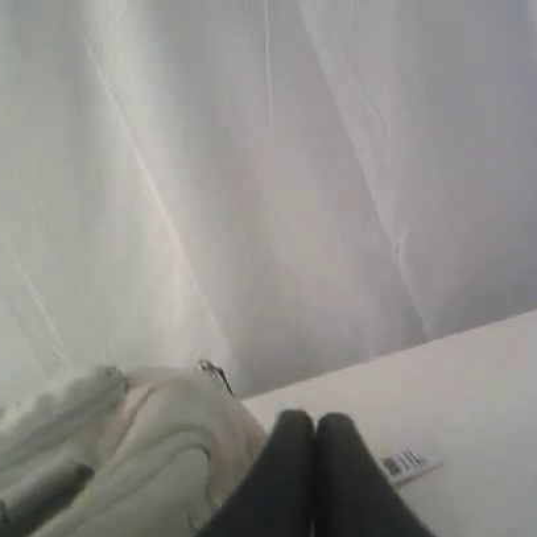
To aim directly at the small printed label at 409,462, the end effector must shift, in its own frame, down.
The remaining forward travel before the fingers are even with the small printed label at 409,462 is 348 mm.
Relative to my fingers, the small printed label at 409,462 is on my right.
